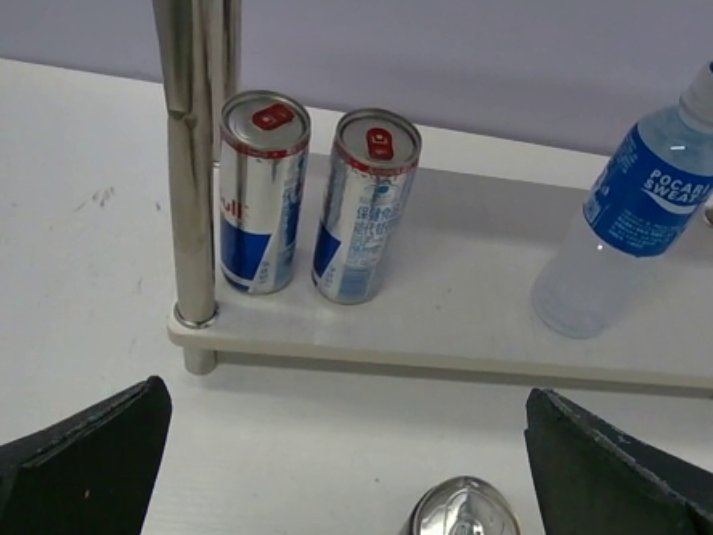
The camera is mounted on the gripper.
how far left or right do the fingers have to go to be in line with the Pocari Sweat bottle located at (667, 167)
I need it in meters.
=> 0.175 meters right.
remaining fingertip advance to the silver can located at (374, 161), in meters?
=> 0.218 meters.
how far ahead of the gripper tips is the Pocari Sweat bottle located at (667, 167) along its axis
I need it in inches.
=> 8.7 inches.
